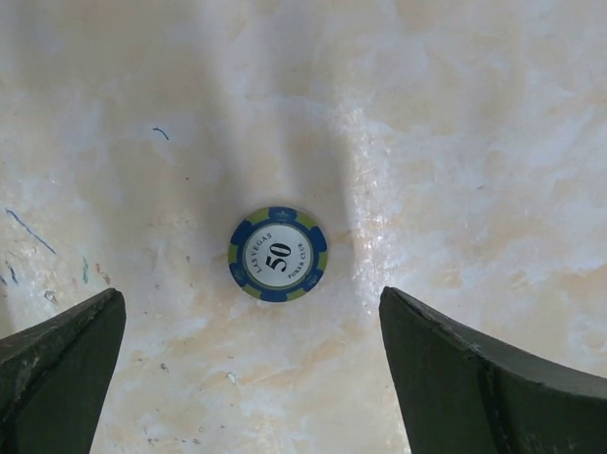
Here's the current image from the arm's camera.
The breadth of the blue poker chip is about 4.0 cm.
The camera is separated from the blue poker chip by 17.0 cm.
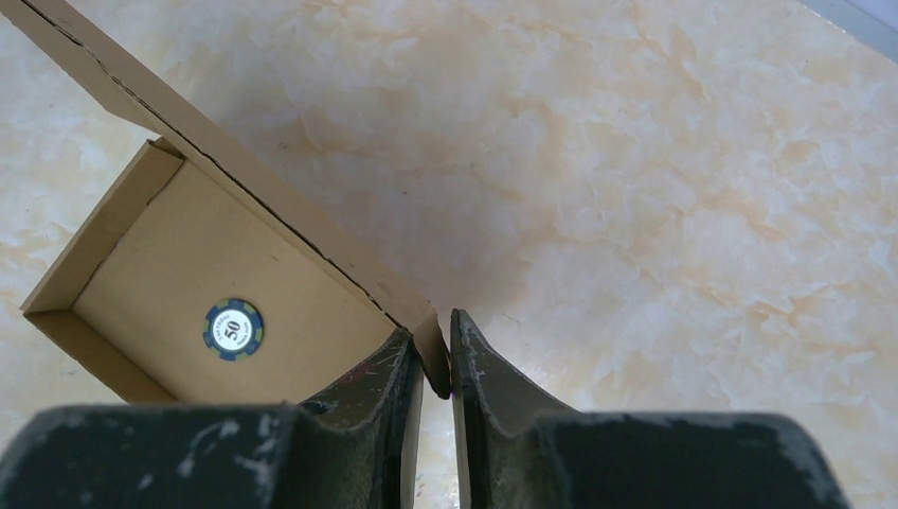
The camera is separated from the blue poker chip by 29.4 cm.
